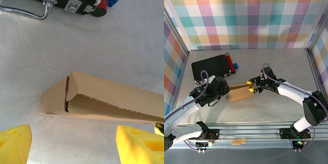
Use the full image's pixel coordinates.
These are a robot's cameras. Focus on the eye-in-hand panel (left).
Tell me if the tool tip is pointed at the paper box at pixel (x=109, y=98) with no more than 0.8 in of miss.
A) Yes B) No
B
